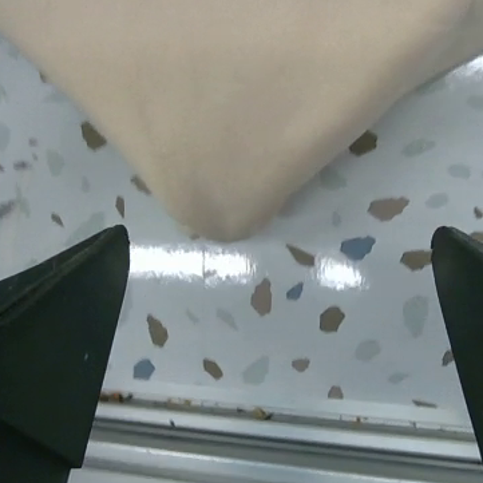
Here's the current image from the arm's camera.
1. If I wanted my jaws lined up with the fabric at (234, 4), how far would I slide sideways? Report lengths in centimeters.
Maybe 1.9 centimeters to the left.
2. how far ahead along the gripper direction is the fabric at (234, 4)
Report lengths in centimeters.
Estimated 10.6 centimeters.
